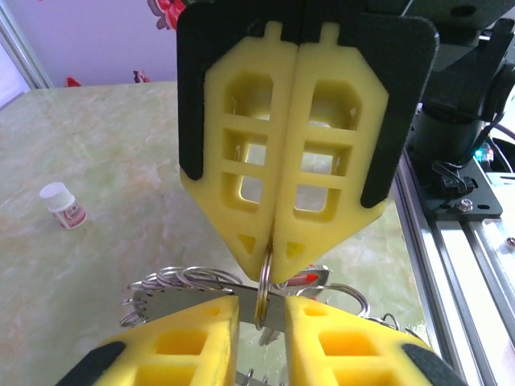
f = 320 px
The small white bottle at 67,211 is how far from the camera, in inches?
Roughly 13.7 inches
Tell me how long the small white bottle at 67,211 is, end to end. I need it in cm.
Roughly 5.6 centimeters
